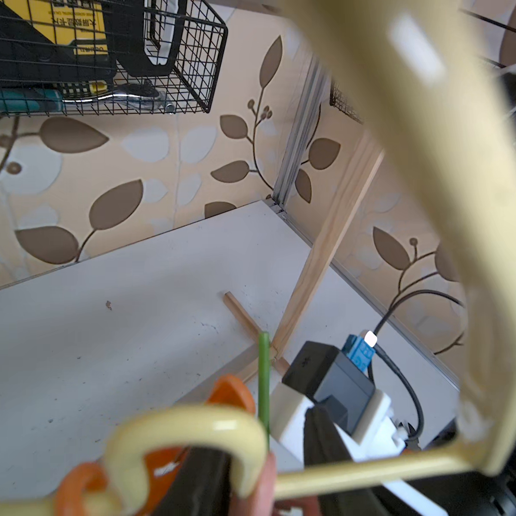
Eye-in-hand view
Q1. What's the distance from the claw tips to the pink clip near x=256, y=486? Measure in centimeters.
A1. approx. 2.7 centimeters

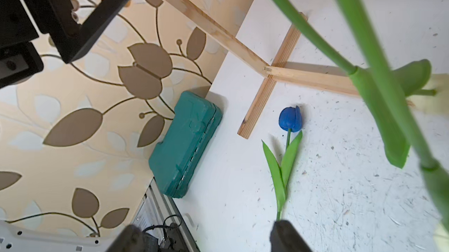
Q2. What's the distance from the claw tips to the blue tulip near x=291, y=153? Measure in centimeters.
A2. approx. 31.7 centimeters

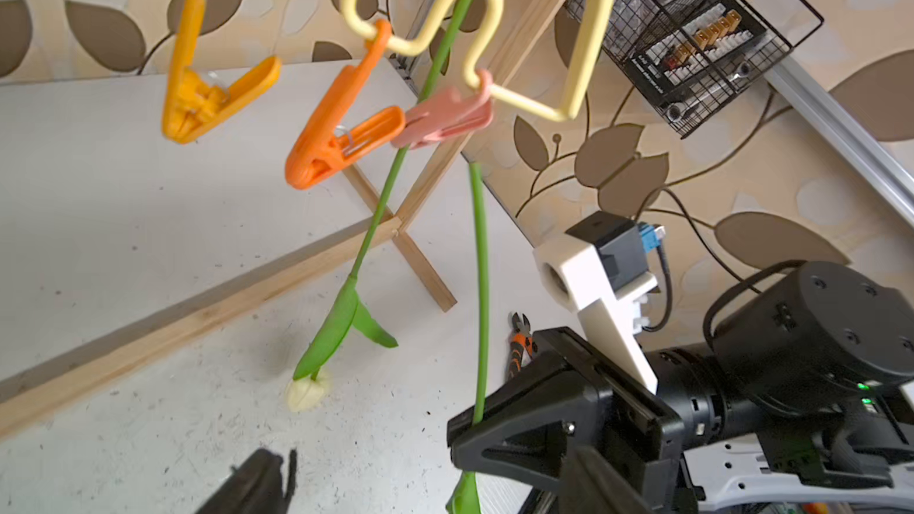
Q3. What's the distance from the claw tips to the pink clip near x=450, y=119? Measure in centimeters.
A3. approx. 12.8 centimeters

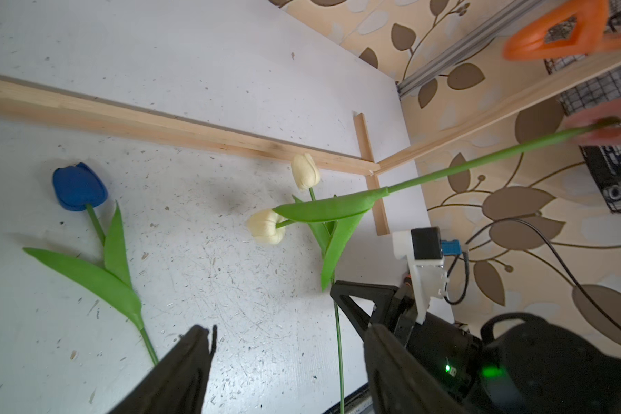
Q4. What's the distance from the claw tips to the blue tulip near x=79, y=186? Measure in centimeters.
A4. approx. 23.7 centimeters

